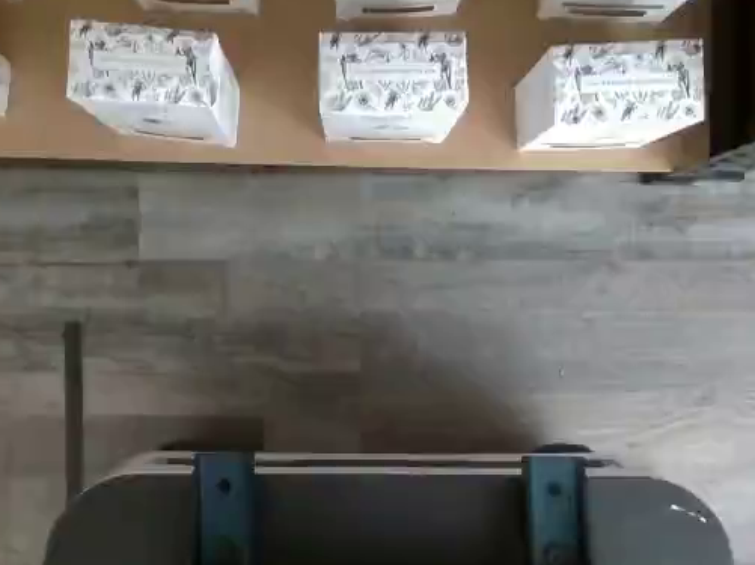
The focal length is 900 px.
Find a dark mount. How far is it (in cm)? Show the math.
Location: (388, 540)
Edges: (48, 537), (727, 537)
Size in the image = 727 - 48 = 679 px
True size ≈ 49.9 cm
Depth = focal length * true size / size in the image = 900 * 49.9 / 679 = 66.1 cm
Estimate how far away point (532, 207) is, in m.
1.00
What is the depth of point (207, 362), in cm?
101.3
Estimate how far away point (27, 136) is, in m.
0.94
